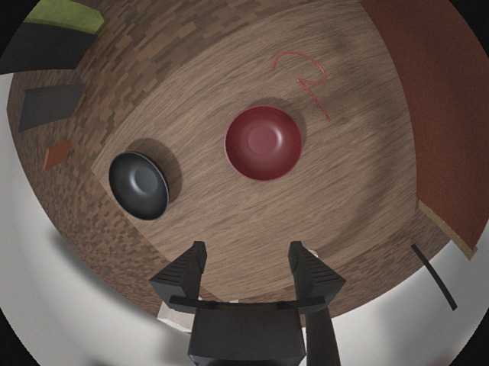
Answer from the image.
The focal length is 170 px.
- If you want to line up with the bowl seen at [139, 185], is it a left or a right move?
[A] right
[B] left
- [B]
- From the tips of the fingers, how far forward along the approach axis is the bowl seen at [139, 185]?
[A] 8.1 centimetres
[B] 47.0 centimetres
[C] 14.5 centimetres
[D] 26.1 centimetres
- [D]
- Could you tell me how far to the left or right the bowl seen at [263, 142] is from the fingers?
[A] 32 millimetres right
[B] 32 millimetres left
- [A]
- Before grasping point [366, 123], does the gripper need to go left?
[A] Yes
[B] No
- [B]
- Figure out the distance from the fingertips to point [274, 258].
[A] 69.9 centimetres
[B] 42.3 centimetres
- [B]
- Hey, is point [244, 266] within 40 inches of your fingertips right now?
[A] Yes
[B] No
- [A]
